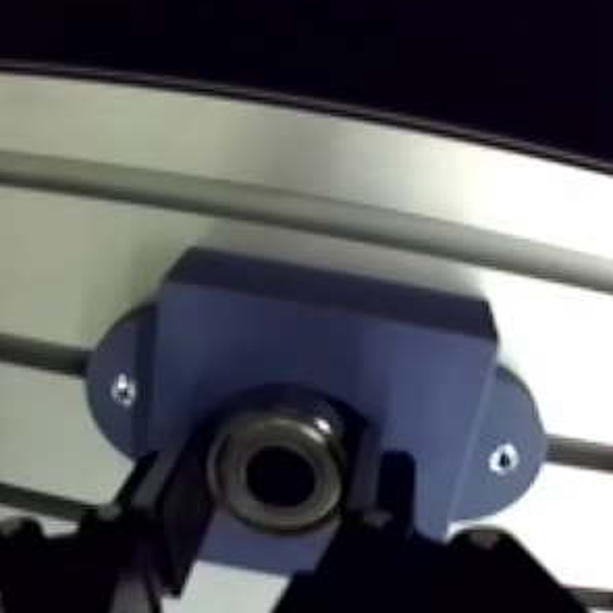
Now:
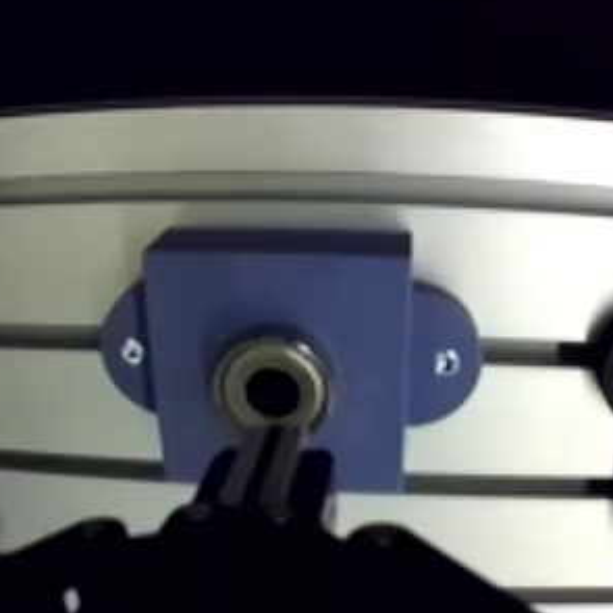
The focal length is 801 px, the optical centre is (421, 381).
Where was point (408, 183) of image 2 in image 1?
[486, 240]
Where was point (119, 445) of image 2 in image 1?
[91, 490]
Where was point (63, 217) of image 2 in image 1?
[61, 210]
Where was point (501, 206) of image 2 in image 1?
[595, 286]
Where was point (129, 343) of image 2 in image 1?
[121, 381]
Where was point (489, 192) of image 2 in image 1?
[583, 267]
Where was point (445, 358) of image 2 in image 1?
[501, 452]
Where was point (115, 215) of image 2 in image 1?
[125, 218]
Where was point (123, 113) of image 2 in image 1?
[159, 95]
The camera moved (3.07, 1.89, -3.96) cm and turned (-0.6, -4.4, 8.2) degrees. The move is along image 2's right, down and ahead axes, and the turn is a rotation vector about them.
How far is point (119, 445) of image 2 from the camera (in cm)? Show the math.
Same point in image 1: (91, 490)
Lens distortion: too large to triangulate
Depth ≈ 26.3 cm
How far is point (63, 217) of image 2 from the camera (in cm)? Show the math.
Same point in image 1: (61, 210)
Lens distortion: too large to triangulate
Depth ≈ 22.8 cm
